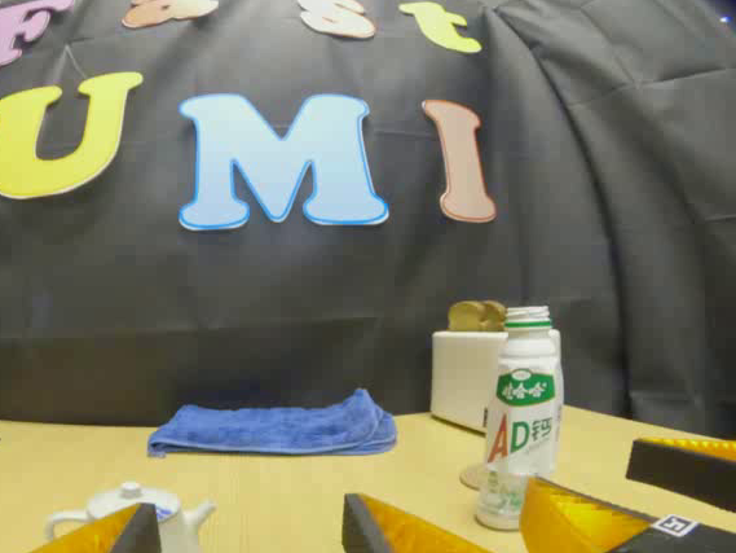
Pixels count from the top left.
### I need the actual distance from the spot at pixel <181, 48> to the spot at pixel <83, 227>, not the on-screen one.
563 mm

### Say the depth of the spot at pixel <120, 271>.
660 mm

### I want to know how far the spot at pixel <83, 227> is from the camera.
649 mm

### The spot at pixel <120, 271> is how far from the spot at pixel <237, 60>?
625 mm

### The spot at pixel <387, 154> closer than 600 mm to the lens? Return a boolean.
False

